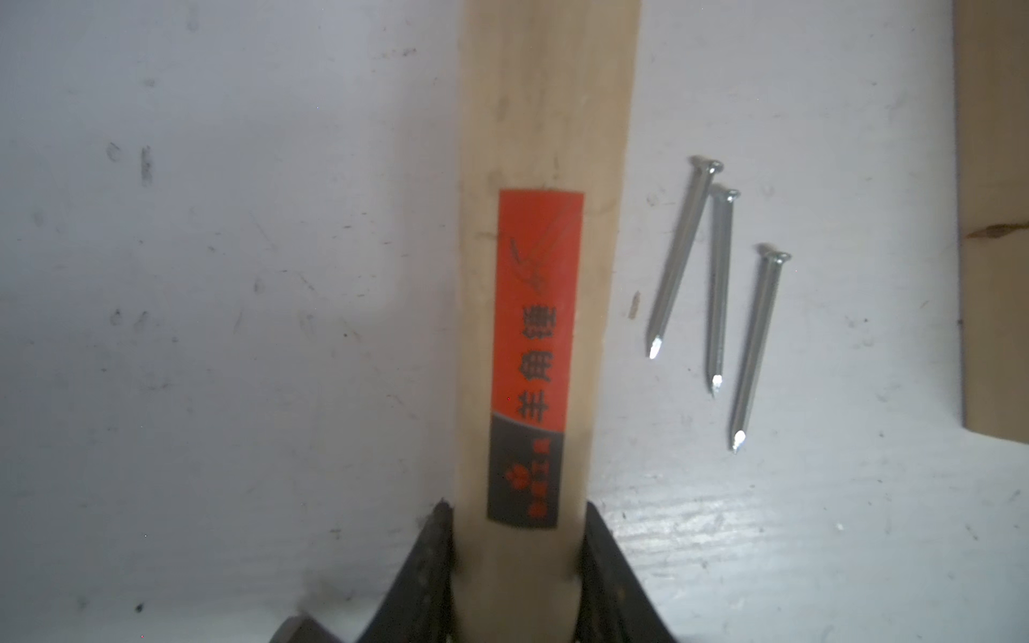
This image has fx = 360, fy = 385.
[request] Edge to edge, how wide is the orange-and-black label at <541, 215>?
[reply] Around 1.5 cm across.
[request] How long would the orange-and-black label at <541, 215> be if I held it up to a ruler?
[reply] 6.2 cm, roughly.
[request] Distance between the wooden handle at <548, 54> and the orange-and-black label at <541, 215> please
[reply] It's about 2.5 cm.
